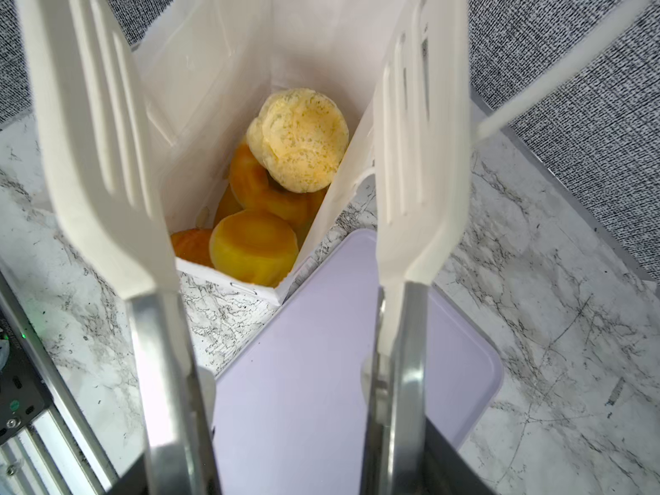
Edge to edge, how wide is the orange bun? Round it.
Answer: The width of the orange bun is 7 cm.
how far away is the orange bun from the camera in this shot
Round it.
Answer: Measured from the camera, the orange bun is 22 cm away.
